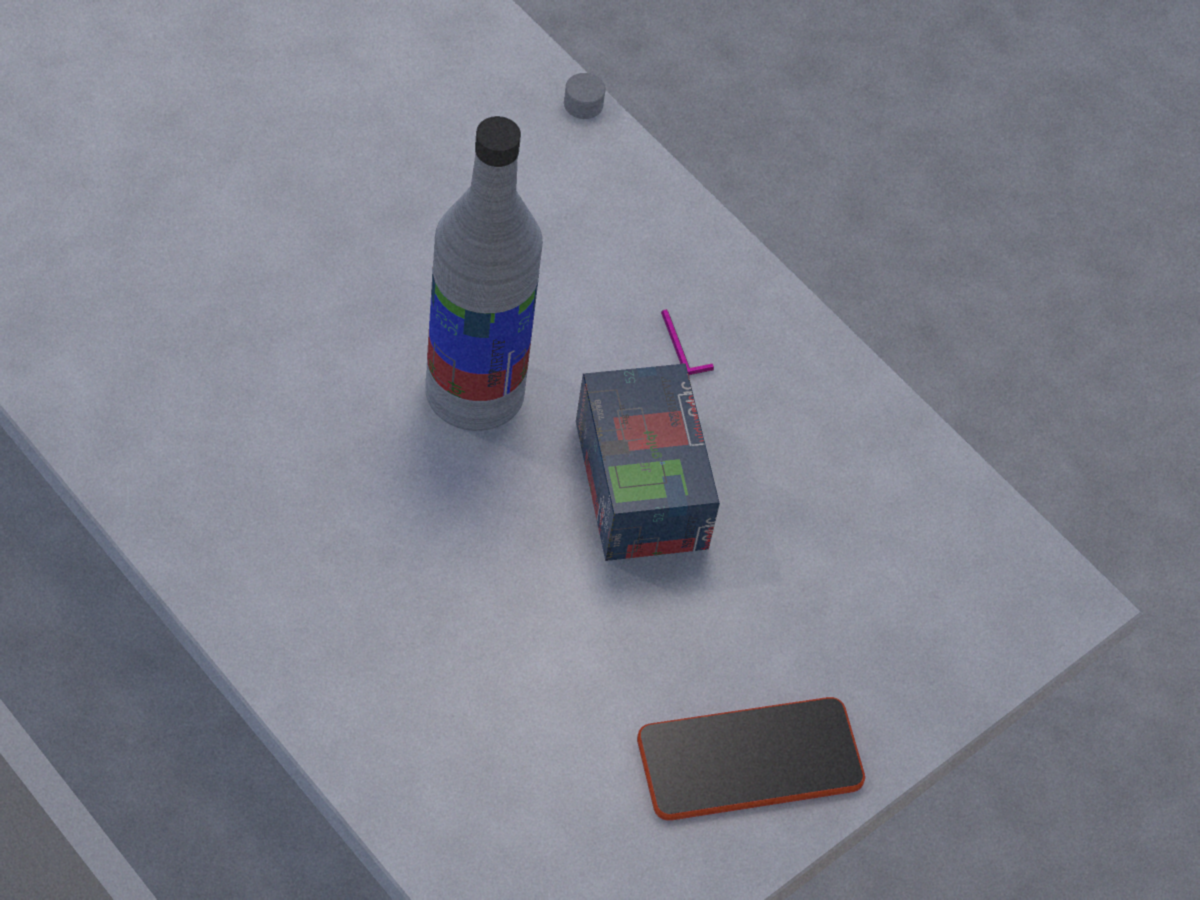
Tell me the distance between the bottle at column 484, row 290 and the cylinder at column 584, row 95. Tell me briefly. That's roughly 0.37 m.
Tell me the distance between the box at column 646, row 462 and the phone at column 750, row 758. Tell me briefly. That's roughly 0.23 m.
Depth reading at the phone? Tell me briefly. The camera is 1.85 m from the phone.
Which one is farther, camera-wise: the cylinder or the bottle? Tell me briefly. The cylinder is more distant.
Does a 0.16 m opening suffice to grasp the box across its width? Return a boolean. True
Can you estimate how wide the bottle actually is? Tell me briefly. Just about 0.07 m.
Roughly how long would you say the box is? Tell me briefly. 0.14 m or so.
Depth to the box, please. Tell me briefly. I'd say 1.92 m.
